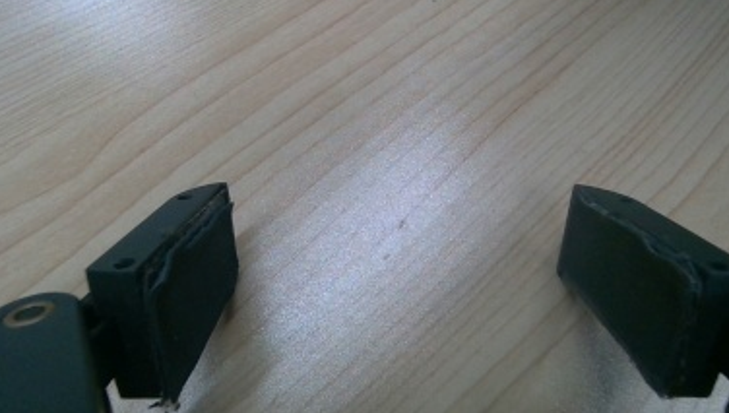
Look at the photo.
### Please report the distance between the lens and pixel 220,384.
It's 92 millimetres away.

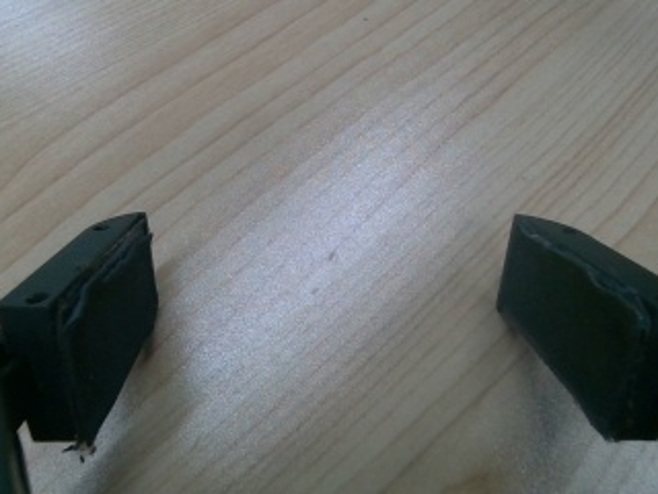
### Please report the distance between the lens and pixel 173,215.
It's 111 millimetres away.

